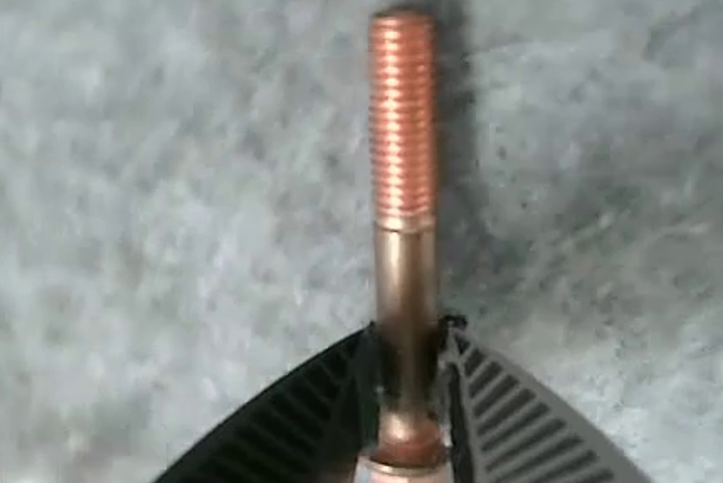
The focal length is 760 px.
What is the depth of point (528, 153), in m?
0.117
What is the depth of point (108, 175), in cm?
11.6
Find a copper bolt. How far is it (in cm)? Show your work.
Position in the image: (411, 446)
Endpoints: (407, 12), (407, 473)
Span in pixels = 473 − 12 = 461 px
Actual span ≈ 7.2 cm
Depth = focal length × actual span / span in pixels = 760 × 7.2 / 461 = 11.9 cm
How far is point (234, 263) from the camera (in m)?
0.125
